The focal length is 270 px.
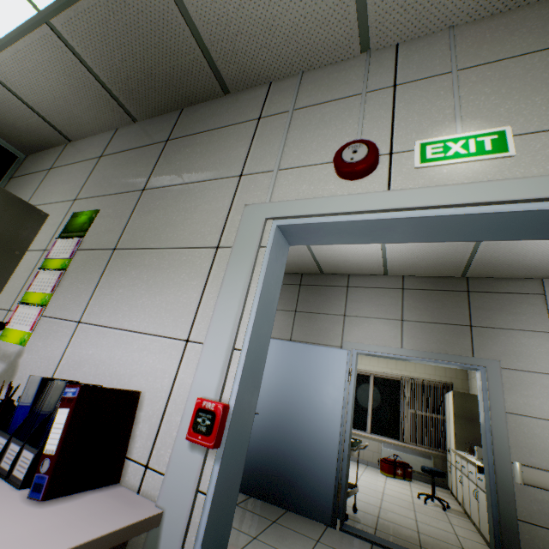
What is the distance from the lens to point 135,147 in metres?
2.30

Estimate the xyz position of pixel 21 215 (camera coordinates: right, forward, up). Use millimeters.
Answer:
(-2017, 2191, 469)

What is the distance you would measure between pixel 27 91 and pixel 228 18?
2076mm

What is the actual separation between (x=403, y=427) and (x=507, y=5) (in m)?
8.68

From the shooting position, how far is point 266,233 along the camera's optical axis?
1.35 meters

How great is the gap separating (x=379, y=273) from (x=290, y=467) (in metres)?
2.97

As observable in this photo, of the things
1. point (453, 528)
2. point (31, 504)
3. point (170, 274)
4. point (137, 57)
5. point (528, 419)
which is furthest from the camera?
point (453, 528)

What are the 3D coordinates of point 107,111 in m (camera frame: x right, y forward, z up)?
(-1.50, 2.46, 1.47)

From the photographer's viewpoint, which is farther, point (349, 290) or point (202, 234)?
point (349, 290)

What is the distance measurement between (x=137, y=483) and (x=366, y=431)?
8.33 m

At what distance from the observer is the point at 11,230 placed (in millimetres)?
2137

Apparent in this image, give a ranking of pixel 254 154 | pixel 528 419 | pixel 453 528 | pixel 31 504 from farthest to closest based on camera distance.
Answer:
pixel 453 528 → pixel 528 419 → pixel 254 154 → pixel 31 504

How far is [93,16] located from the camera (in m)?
1.79

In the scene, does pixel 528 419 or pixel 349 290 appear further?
pixel 349 290

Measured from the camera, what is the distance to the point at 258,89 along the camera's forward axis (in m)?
1.96

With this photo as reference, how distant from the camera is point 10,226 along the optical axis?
213 centimetres

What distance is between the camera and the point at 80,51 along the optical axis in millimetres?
2020

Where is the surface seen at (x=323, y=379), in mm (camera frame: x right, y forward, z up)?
(696, 3871, -1482)

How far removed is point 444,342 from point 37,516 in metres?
4.09

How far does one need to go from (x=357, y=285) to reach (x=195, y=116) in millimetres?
3307

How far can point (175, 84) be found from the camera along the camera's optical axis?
2.10 metres

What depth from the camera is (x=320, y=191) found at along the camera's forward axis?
1.33 meters

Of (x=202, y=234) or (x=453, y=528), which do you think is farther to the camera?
(x=453, y=528)
